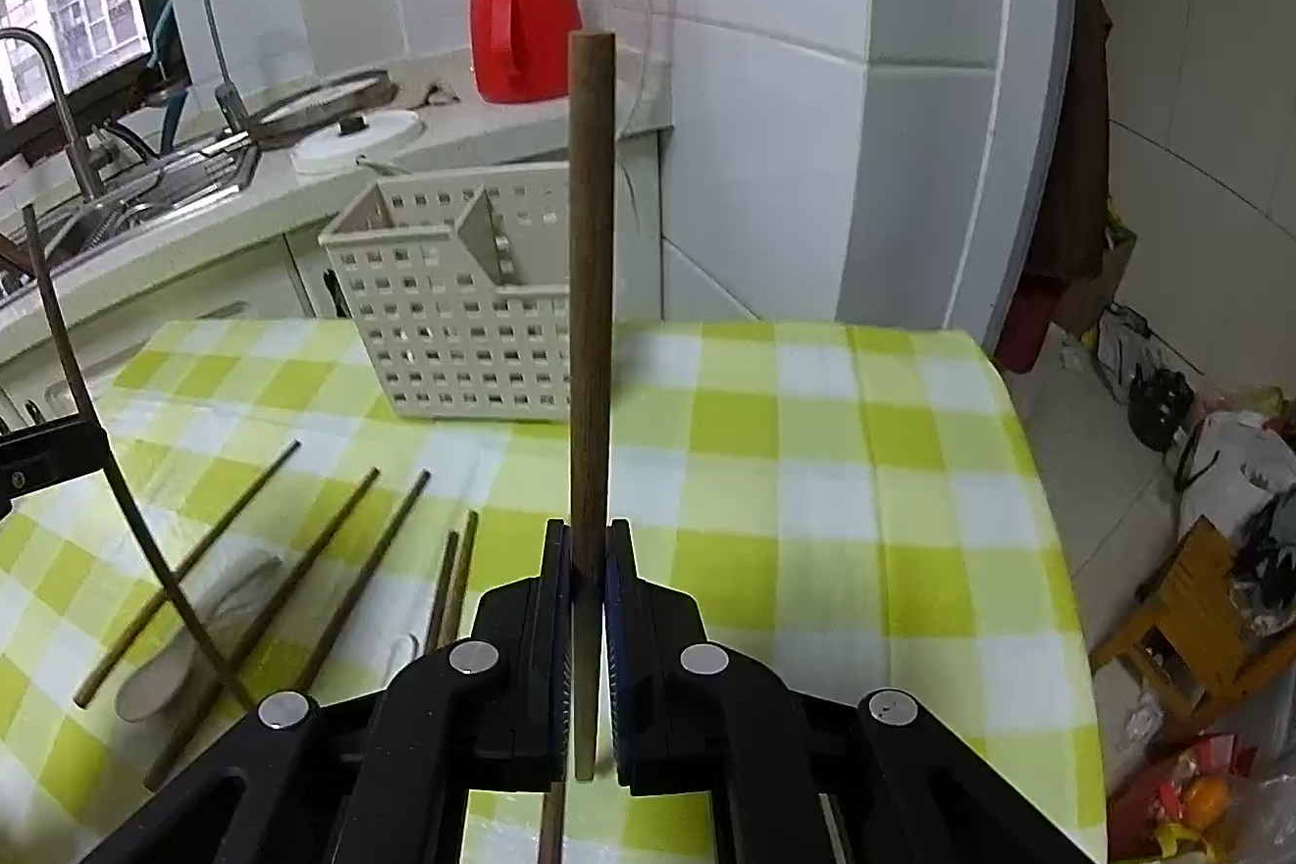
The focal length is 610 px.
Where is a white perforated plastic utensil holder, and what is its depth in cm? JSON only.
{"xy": [450, 265], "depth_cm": 31.3}
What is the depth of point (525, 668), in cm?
8.0
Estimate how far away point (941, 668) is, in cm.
23.9
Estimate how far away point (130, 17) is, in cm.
76.2
